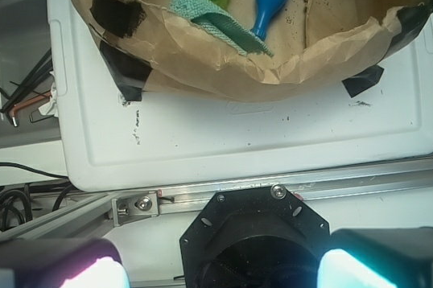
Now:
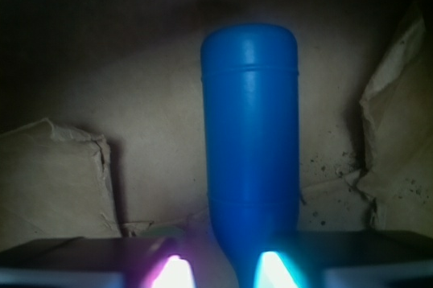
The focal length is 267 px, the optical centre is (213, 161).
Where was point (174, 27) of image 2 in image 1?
out of view
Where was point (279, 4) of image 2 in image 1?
out of view
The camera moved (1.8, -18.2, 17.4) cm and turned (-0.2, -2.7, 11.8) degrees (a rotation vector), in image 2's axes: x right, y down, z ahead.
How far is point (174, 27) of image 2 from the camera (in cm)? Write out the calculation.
In image 1: out of view, so can't triangulate
Depth ≈ 10.5 cm
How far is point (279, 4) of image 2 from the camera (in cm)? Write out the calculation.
In image 1: out of view, so can't triangulate
Depth ≈ 10.3 cm
